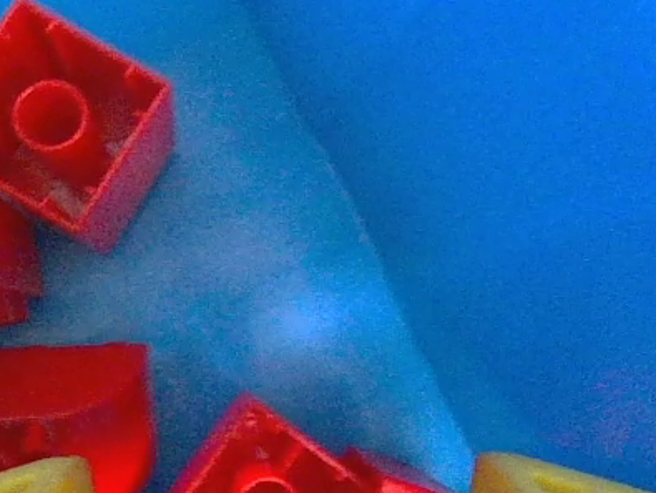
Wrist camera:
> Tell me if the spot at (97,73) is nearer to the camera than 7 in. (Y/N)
Y
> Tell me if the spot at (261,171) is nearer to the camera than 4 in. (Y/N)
N
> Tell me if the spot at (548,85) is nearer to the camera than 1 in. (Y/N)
N
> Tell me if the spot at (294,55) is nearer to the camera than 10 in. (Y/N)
Y
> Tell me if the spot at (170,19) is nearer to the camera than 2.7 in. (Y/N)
N
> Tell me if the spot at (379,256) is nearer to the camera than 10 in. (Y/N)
Y
